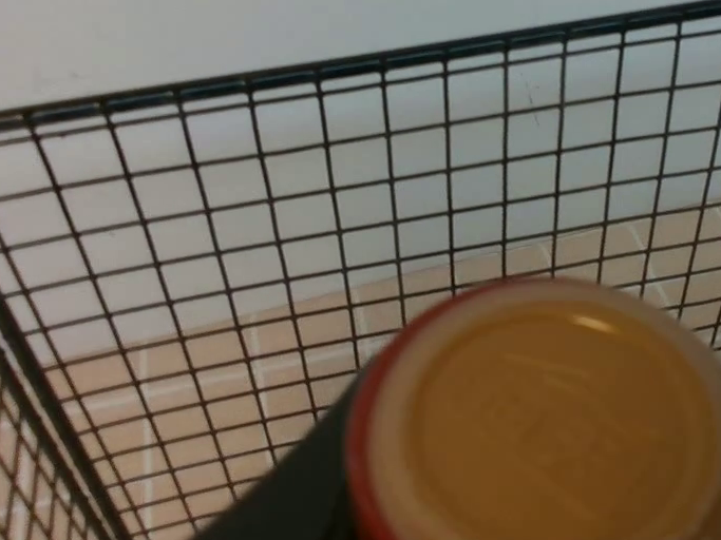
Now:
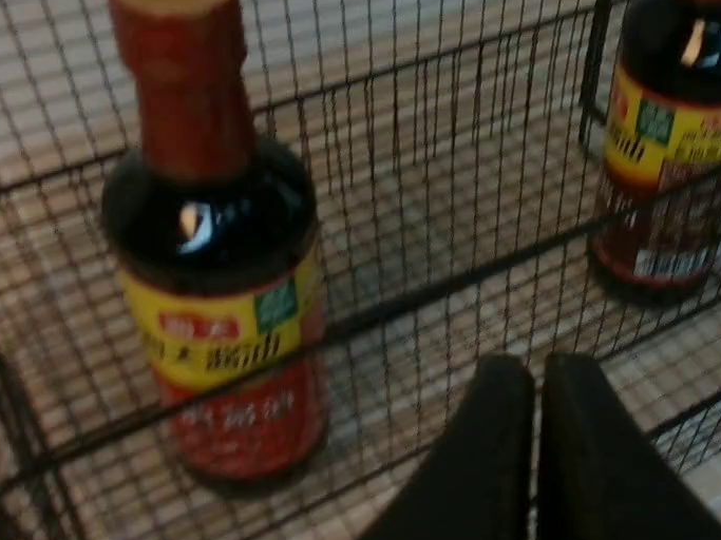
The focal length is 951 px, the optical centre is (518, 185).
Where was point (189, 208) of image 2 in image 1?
out of view
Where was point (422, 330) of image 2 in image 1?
out of view
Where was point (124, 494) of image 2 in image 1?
out of view
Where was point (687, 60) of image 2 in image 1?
out of view
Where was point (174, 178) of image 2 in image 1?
out of view
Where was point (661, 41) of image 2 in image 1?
out of view
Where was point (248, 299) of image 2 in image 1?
out of view
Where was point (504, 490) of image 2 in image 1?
on the gripper
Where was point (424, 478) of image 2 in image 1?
on the gripper
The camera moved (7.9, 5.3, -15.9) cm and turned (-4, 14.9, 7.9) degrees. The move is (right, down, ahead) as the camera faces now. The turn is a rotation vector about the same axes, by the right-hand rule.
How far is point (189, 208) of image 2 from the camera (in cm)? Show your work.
Match in image 1: out of view, so can't triangulate
Depth ≈ 31.3 cm
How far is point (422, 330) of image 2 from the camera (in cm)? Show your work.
Match in image 1: out of view, so can't triangulate
Depth ≈ 52.8 cm
